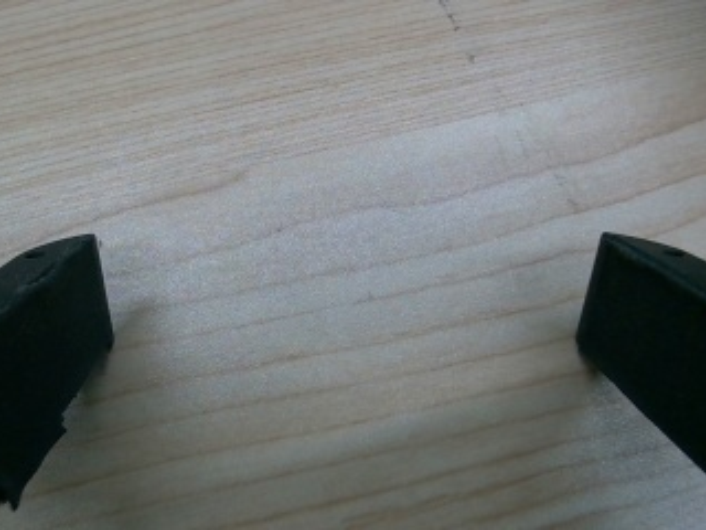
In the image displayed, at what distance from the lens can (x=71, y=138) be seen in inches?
4.27

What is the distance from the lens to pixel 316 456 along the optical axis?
0.293ft

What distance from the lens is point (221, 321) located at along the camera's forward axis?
0.317 feet

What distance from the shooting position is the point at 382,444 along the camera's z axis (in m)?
0.091

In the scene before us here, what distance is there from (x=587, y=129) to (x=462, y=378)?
7.2 centimetres

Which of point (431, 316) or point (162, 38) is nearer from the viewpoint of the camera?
point (431, 316)

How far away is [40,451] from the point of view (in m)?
0.060

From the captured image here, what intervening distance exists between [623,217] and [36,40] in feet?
0.499

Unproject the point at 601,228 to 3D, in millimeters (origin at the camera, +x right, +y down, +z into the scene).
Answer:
(56, -8, 113)

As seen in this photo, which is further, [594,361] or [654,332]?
[594,361]

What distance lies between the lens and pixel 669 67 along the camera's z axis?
13.3cm

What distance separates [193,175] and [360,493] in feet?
0.250

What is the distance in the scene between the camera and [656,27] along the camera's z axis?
13.8 centimetres

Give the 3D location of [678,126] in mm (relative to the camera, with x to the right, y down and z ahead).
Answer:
(81, -34, 126)

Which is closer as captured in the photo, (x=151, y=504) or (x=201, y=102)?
(x=151, y=504)

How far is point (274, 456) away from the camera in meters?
0.088

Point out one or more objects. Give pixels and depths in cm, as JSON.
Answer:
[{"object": "table", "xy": [307, 166], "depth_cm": 11.2}]
